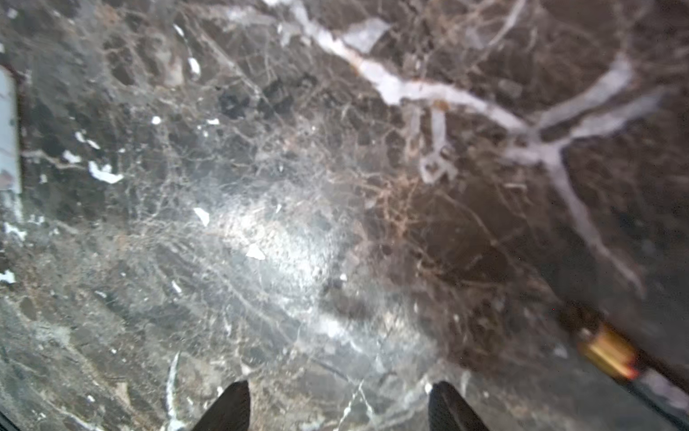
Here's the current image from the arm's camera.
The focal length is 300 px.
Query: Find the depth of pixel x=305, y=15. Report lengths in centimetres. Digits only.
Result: 9.8
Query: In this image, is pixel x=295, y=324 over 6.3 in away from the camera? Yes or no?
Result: No
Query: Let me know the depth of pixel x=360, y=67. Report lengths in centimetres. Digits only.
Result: 9.6
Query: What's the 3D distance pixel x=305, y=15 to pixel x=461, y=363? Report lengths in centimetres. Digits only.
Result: 12.1
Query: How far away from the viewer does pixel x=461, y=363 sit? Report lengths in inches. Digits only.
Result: 4.2
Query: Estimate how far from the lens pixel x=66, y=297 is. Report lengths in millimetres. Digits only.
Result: 173
